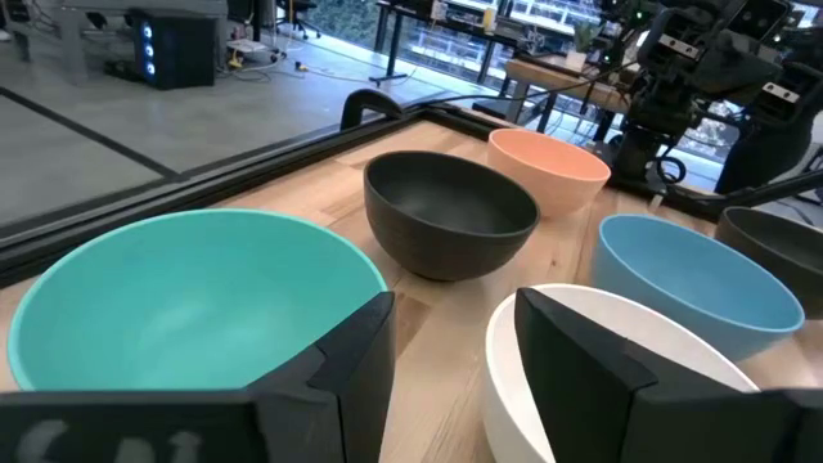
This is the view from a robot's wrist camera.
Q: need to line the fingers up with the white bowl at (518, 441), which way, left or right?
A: Right.
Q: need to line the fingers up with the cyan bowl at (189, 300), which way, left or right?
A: Left.
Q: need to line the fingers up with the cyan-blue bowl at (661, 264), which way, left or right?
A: Right.
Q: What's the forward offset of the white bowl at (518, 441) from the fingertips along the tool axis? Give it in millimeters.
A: 35 mm.
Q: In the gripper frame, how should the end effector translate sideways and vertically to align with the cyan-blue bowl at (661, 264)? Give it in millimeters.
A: Right by 226 mm, down by 107 mm.
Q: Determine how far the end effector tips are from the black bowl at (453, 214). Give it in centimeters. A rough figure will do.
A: 30 cm.
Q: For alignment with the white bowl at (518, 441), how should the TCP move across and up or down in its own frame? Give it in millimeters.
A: Right by 32 mm, down by 83 mm.
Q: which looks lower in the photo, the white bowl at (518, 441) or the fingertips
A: The white bowl at (518, 441).
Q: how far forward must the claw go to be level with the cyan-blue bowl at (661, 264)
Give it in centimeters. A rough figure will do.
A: 27 cm.
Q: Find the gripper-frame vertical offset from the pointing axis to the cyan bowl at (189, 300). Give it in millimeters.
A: Down by 59 mm.
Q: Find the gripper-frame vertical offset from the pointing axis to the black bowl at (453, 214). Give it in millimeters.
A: Down by 63 mm.
